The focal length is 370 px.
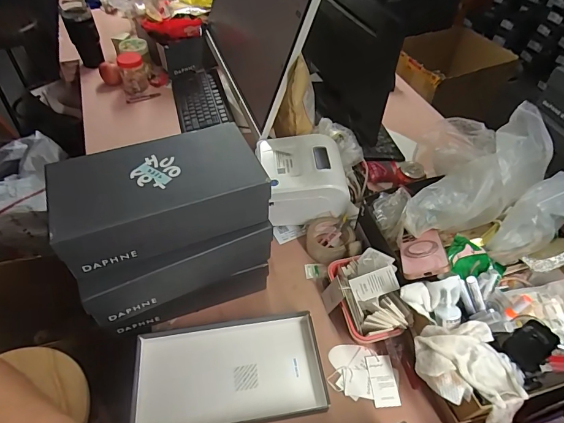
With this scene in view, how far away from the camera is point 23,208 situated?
1.21m

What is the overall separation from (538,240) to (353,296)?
0.32 meters

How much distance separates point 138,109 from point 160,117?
0.07 m

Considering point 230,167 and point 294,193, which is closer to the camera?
point 230,167

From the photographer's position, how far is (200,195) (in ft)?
1.73

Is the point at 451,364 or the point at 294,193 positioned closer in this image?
the point at 451,364

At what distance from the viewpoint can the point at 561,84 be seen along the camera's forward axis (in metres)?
0.78

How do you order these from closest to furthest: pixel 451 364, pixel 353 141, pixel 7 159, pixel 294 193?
pixel 451 364, pixel 294 193, pixel 353 141, pixel 7 159

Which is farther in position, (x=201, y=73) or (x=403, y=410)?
(x=201, y=73)

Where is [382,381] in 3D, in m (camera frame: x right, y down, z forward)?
(0.169, 0.285, 0.625)

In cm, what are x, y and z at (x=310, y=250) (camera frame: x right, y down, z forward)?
(6.1, 8.3, 79.7)

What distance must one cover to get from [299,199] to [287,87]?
235 millimetres

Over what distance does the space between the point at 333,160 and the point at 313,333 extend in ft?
1.16

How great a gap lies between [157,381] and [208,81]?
897mm

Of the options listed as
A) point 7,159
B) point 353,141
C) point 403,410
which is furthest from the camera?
point 7,159

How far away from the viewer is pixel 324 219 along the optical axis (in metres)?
0.82

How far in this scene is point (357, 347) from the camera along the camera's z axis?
0.66 metres

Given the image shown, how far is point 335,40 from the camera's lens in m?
0.98

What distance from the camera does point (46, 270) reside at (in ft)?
3.64

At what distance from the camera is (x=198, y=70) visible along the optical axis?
3.859 ft

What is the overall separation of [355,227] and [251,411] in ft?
1.38

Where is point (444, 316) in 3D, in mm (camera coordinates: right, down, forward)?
(246, 159, 566)

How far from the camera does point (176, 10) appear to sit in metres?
1.23
